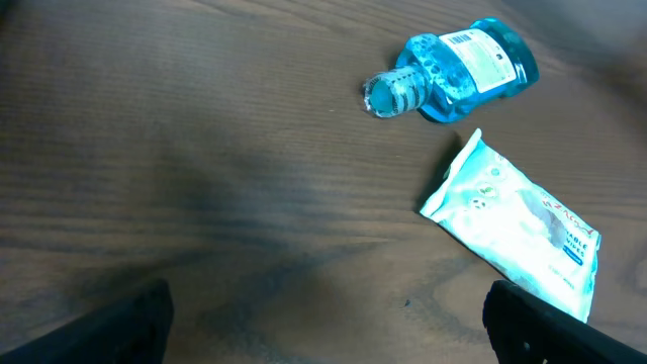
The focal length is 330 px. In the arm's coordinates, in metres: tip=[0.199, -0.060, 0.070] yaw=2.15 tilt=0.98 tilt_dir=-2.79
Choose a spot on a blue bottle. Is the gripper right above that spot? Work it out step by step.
Blue bottle: pixel (456, 74)
Going straight down, the gripper lands at: (270, 322)
Gap right in the picture ≈ 0.117 m
Gap up in the picture ≈ 0.171 m
Picture right, in the arm's axes = (cos(yaw), sin(yaw)) = (cos(2.15), sin(2.15)) = (-0.547, 0.837)
Picture up, in the arm's axes = (-sin(yaw), cos(yaw)) = (-0.837, -0.547)
Move = gap right × picture right + gap up × picture up = 0.117 × (-0.547, 0.837) + 0.171 × (-0.837, -0.547) = (-0.207, 0.004) m
Goal = tip + move = (0.199, -0.060) + (-0.207, 0.004) = (-0.008, -0.056) m
Distance to move = √((-0.207)² + 0.004²) = 0.207 m
Lined up (within 0.02 m)? 0.207 ≥ 0.02, so no
